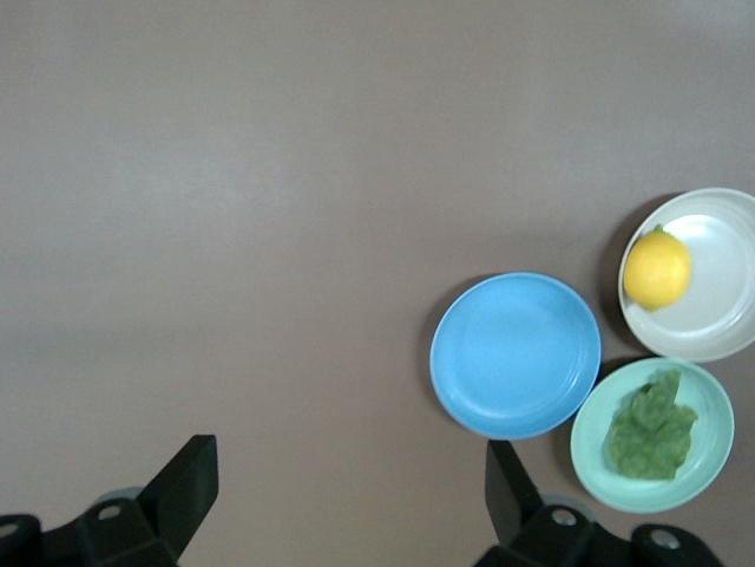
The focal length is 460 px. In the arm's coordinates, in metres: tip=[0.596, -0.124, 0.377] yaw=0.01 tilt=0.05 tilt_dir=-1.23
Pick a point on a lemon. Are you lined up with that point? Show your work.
Lemon: pixel (658, 262)
Where the gripper would land: (367, 298)
Offset right in the picture: about 0.308 m
Offset up in the picture: about 0.040 m
Picture right, in the arm's axes = (cos(yaw), sin(yaw)) = (cos(0.01), sin(0.01)) = (1.000, 0.010)
Picture up, in the arm's axes = (-sin(yaw), cos(yaw)) = (-0.010, 1.000)
Move = offset right * picture right + offset up * picture up = 0.308 * (1.000, 0.010) + 0.040 * (-0.010, 1.000) = (0.308, 0.043) m
Goal = tip + move = (0.596, -0.124) + (0.308, 0.043) = (0.904, -0.081) m
Length of the move = sqrt(0.308^2 + 0.043^2) = 0.311 m
Lined up (within 0.02 m)? 0.311 >= 0.02, so no
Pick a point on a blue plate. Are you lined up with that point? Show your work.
Blue plate: pixel (514, 353)
Where the gripper would land: (367, 298)
Offset right in the picture: about 0.173 m
Offset up in the picture: about -0.070 m
Picture right, in the arm's axes = (cos(yaw), sin(yaw)) = (cos(0.01), sin(0.01)) = (1.000, 0.010)
Picture up, in the arm's axes = (-sin(yaw), cos(yaw)) = (-0.010, 1.000)
Move = offset right * picture right + offset up * picture up = 0.173 * (1.000, 0.010) + (-0.070) * (-0.010, 1.000) = (0.174, -0.068) m
Goal = tip + move = (0.596, -0.124) + (0.174, -0.068) = (0.770, -0.192) m
Length of the move = sqrt(0.174^2 + (-0.068)^2) = 0.187 m
Lined up (within 0.02 m)? 0.187 >= 0.02, so no
